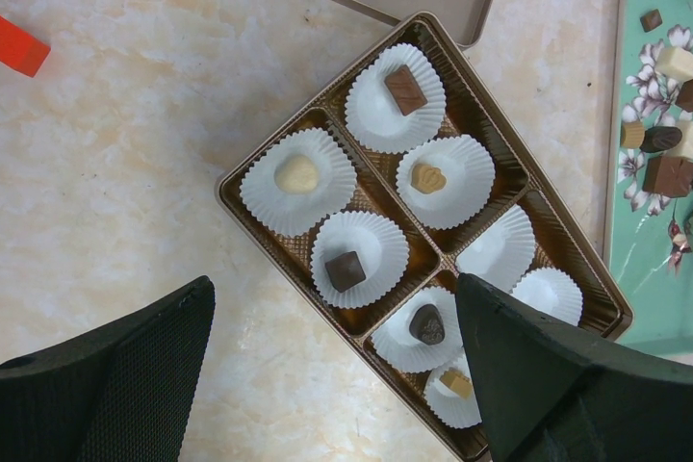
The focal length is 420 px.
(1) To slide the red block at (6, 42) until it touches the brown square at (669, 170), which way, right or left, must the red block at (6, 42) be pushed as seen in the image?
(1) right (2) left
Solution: (1) right
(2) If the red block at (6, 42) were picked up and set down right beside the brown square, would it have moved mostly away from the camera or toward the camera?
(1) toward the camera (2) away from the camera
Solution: (2) away from the camera
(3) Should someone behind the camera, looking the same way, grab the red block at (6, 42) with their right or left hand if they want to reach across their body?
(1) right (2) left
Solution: (1) right
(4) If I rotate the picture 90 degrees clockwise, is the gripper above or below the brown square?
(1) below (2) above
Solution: (2) above
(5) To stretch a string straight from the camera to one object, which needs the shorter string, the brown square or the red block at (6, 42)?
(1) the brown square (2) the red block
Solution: (2) the red block
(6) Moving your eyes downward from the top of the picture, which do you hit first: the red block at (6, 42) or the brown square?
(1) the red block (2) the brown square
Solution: (1) the red block
